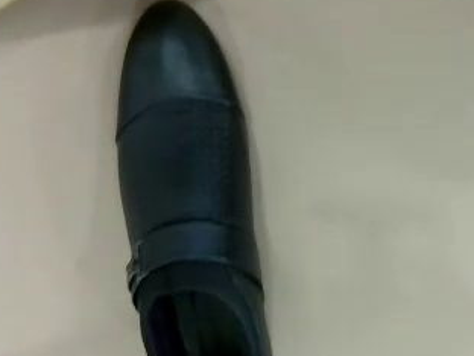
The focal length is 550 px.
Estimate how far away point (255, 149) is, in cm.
36.3
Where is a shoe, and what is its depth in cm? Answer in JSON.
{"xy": [193, 213], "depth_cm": 29.2}
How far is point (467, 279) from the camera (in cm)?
39.2
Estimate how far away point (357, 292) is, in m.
0.391
